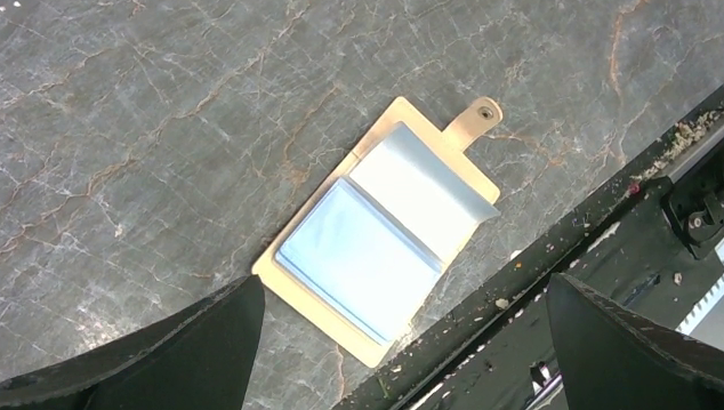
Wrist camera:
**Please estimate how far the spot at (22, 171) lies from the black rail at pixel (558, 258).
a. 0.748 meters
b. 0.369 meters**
b

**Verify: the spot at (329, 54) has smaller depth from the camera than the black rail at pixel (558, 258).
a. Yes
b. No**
a

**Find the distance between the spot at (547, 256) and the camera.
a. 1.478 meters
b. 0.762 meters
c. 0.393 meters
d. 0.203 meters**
c

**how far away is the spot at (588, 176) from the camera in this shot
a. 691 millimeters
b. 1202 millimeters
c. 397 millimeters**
c

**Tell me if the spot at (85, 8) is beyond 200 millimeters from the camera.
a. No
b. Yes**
b

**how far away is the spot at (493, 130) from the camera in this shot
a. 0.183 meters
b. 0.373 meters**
b

